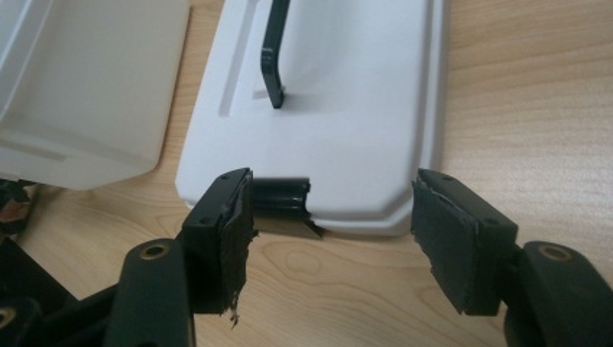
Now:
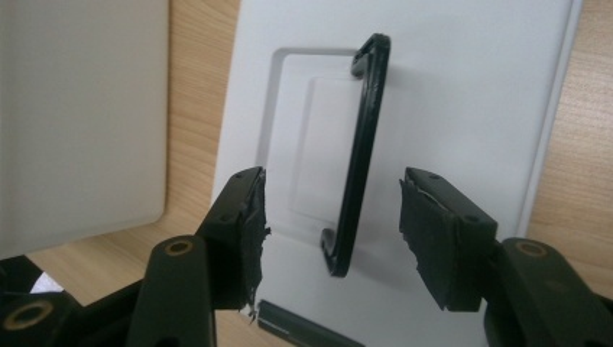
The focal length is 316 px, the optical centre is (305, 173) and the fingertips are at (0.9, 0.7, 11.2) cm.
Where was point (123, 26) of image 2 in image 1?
[149, 13]
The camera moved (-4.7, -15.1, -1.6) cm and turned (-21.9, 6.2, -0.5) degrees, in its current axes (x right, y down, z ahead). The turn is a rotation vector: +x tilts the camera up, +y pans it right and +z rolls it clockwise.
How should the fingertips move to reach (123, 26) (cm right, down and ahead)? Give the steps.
In image 1: (149, 13)
Lens distortion: small
With the camera's turn undone = (149, 13) rotated by (21.9, -6.2, 0.5) degrees = (36, -215)
Shift in y = -215 − 26 = -241 px
Pixels from centre = -215 − 173 = -388 px
Depth = (focal length × move down − pixels from centre × move ahead) / shift = (316 × (-15.1) − (-388) × (-1.6)) / (-241) = (-4771.6 − 620.8) / (-241) = -5392.4 / (-241) = 22.4 cm
Right of the camera ≈ -13.1 cm
Down from the camera ≈ -10.5 cm
From the fingertips = (right, down, depth) − fingertips = (-13.1, -10.5, 22.4) − (0.9, 0.7, 11.2) = (-14.0, -11.2, 11.2) cm
Between the fingers? no
